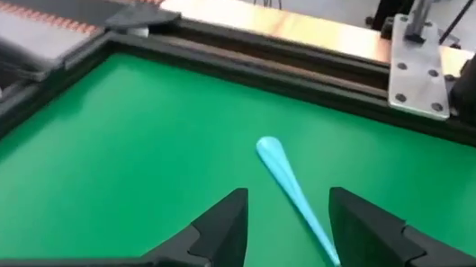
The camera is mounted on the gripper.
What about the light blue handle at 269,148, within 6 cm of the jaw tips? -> No.
